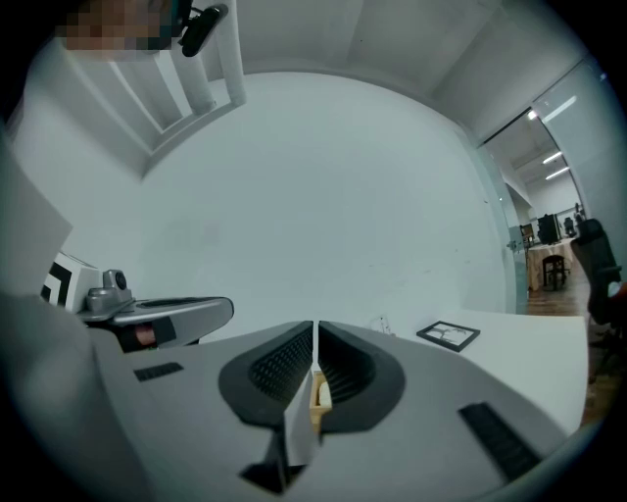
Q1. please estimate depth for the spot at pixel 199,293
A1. Close to 41.5 centimeters.

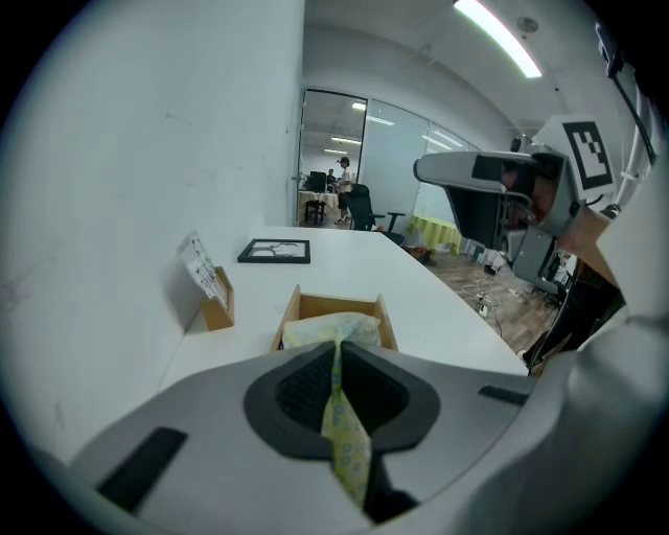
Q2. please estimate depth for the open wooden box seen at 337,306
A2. Close to 21.5 centimeters.

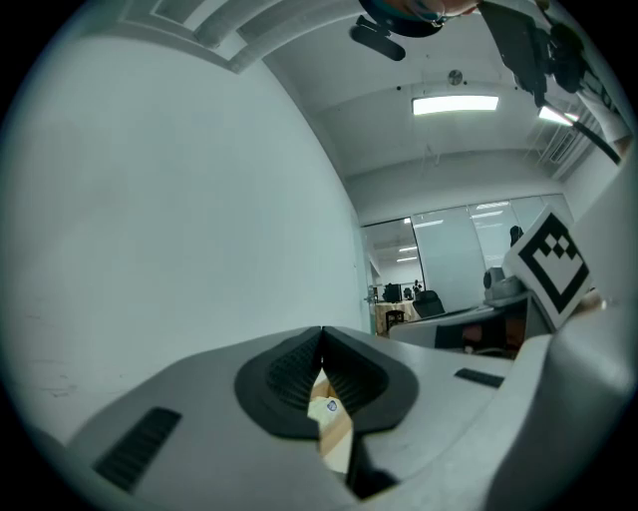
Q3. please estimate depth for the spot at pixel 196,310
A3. Close to 26.5 centimeters.

